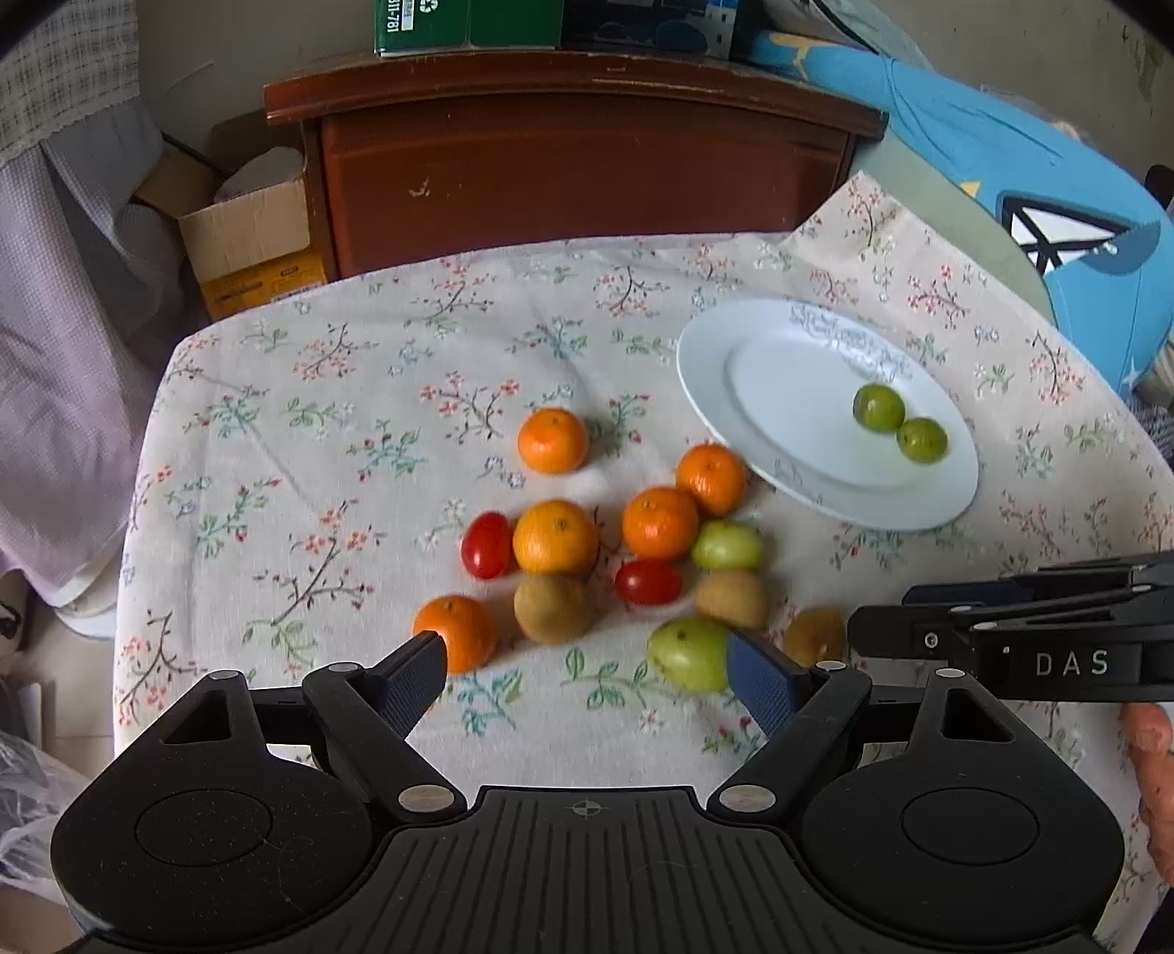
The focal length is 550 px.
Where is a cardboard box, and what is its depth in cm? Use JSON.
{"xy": [250, 253], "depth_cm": 38.8}
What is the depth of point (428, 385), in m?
0.29
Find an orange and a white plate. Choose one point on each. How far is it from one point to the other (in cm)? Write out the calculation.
Orange: at (662, 521), depth ≈ 21.9 cm
White plate: at (772, 376), depth ≈ 32.1 cm
Offset in the image plane ≈ 12.1 cm
Depth offset = 32.1 − 21.9 = 10.2 cm
Total distance = √(offset in the image plane² + depth offset²) = √(12.1² + 10.2²) = 15.8 cm
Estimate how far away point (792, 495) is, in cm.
24.5
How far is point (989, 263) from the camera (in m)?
0.31
